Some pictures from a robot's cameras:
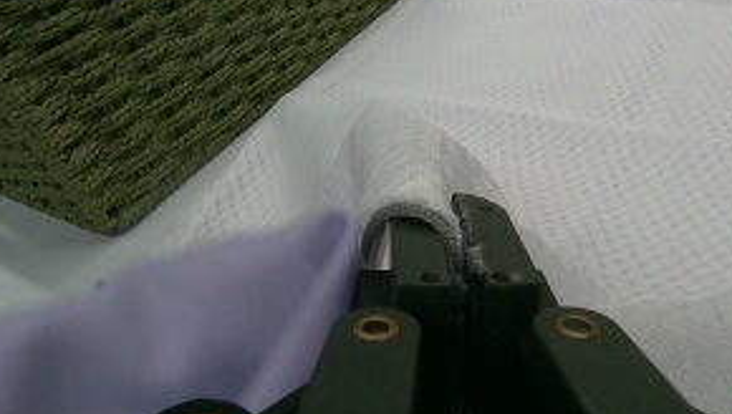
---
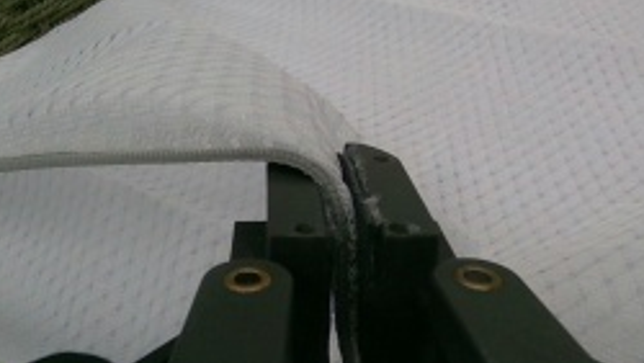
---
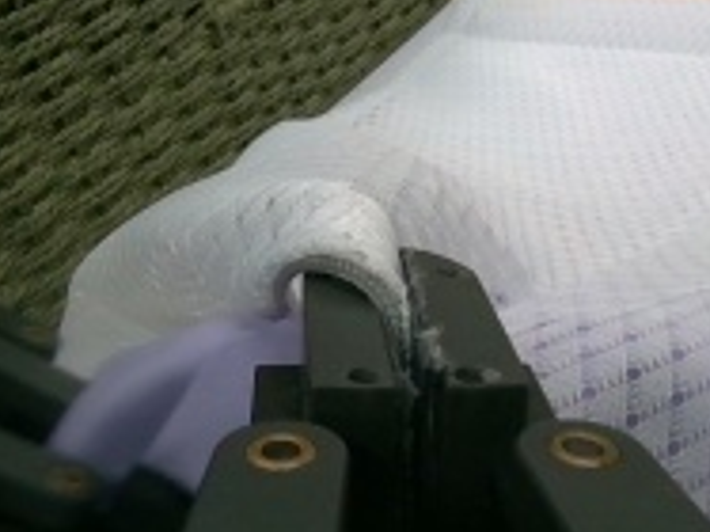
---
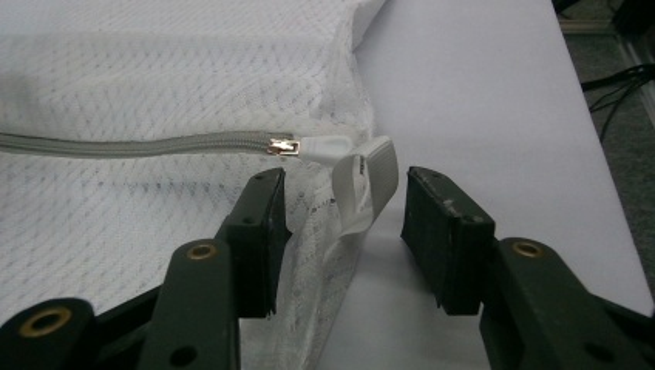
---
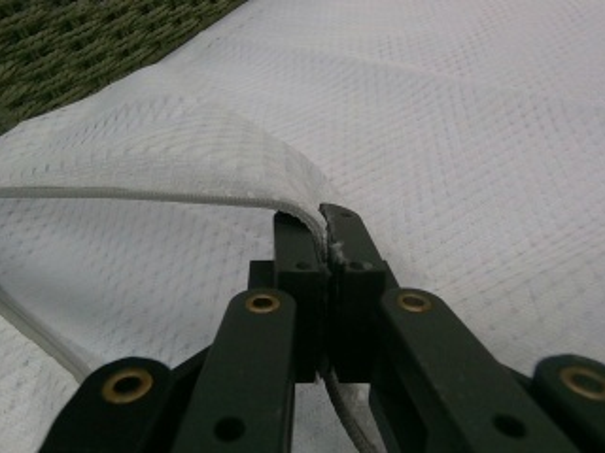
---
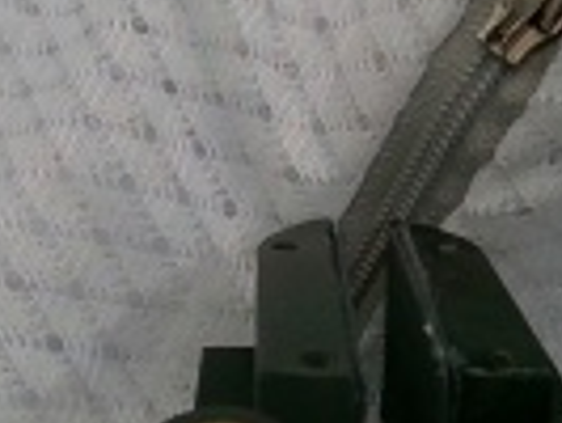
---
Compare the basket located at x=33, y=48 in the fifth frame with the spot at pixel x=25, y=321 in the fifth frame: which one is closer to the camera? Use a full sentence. Comparing how far the basket located at x=33, y=48 in the fifth frame and the spot at pixel x=25, y=321 in the fifth frame are from the camera, the nearer is the spot at pixel x=25, y=321 in the fifth frame.
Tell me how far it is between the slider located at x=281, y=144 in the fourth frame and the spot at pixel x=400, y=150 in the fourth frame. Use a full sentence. The segment joining the slider located at x=281, y=144 in the fourth frame and the spot at pixel x=400, y=150 in the fourth frame has a length of 4.7 cm.
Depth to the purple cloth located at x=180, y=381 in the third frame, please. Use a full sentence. The image puts the purple cloth located at x=180, y=381 in the third frame at a depth of 11.2 cm.
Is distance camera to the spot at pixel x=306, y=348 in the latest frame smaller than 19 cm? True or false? true
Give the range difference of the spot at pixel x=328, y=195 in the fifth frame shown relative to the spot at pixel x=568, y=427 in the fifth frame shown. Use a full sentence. Relative to the camera, the spot at pixel x=328, y=195 in the fifth frame shown is deeper than the spot at pixel x=568, y=427 in the fifth frame shown by 11.5 cm.
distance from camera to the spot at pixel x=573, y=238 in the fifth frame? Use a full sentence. Seen from the camera, the spot at pixel x=573, y=238 in the fifth frame lies at a depth of 15.5 cm.
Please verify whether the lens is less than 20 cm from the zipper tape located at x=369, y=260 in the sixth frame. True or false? true
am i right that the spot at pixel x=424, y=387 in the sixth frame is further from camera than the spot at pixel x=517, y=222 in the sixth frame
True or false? false
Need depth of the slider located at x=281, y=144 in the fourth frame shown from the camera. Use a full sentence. The camera sees the slider located at x=281, y=144 in the fourth frame shown at a depth of 11.7 cm.
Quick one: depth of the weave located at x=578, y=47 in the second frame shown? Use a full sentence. Along the camera's viewing axis, the weave located at x=578, y=47 in the second frame shown is 23.2 cm out.
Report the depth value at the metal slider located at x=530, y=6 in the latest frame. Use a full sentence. The depth of the metal slider located at x=530, y=6 in the latest frame is 12.3 cm.
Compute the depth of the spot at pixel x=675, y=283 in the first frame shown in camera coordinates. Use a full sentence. Looking through the camera, the spot at pixel x=675, y=283 in the first frame shown is about 17.8 cm away.
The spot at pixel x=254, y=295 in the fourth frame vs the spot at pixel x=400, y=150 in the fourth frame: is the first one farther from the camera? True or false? false
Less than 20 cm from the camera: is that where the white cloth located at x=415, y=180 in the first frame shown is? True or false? true
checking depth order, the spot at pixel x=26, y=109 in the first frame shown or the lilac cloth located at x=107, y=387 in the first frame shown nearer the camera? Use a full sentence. Of the spot at pixel x=26, y=109 in the first frame shown and the lilac cloth located at x=107, y=387 in the first frame shown, the shallower in depth is the lilac cloth located at x=107, y=387 in the first frame shown.
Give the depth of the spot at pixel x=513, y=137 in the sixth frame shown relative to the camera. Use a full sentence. The estimated depth of the spot at pixel x=513, y=137 in the sixth frame shown from the camera is 11.8 cm.
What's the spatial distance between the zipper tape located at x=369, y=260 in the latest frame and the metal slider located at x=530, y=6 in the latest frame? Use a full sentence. The vector from the zipper tape located at x=369, y=260 in the latest frame to the metal slider located at x=530, y=6 in the latest frame has a length of 4.1 cm.
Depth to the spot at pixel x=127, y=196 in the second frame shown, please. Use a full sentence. The spot at pixel x=127, y=196 in the second frame shown sits 19.6 cm from the camera.
